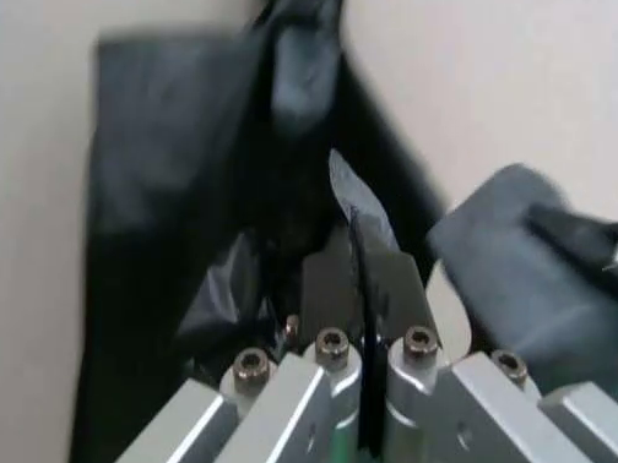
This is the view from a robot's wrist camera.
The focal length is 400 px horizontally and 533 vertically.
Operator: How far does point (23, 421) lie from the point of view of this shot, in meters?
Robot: 0.341m
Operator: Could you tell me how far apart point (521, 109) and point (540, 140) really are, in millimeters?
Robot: 59mm
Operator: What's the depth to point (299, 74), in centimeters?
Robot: 30.8cm
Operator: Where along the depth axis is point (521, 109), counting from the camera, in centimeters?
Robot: 50.1cm
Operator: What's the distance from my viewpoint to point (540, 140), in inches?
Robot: 21.0in
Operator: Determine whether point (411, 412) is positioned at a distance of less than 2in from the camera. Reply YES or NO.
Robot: NO
